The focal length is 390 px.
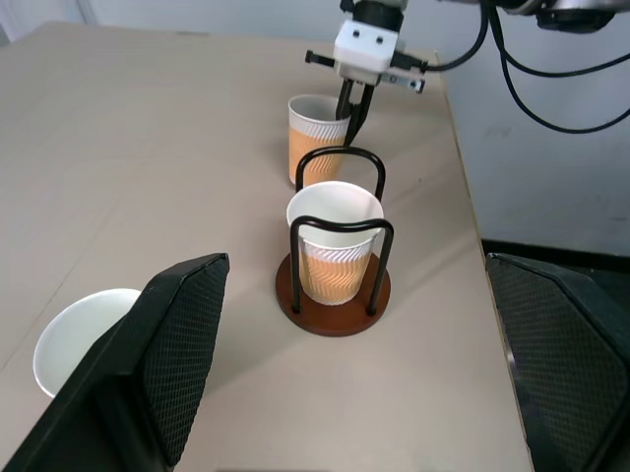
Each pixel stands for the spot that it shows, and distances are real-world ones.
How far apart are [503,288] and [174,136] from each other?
50.1 cm

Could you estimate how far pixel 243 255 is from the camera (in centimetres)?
38.1

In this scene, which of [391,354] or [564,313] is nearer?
[564,313]

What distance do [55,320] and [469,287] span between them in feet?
1.07

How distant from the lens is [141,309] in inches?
2.71

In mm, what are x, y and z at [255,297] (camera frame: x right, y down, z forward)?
(-54, 53, 351)

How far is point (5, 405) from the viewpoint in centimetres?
28.4

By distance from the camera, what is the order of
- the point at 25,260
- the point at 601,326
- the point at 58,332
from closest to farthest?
the point at 601,326, the point at 58,332, the point at 25,260

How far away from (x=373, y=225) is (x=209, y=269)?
0.18m

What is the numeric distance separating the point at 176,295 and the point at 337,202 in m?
0.25

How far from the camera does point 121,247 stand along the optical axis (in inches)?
15.24

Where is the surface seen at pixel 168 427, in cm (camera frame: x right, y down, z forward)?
(-2.6, 3.3, 6.7)

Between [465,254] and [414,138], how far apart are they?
19.5cm

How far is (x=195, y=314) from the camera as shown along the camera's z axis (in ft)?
0.26

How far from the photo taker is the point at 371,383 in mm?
303

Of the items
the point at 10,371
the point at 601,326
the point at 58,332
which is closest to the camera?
the point at 601,326

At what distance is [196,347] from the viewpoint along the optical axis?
7.9 cm

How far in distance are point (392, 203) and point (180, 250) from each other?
9.08 inches

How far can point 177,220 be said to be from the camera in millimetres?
411

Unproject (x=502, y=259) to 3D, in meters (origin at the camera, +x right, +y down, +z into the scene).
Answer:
(0.047, 0.005, 0.097)

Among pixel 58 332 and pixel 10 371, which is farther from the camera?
pixel 10 371

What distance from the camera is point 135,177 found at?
18.03 inches

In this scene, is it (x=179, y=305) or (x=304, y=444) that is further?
(x=304, y=444)
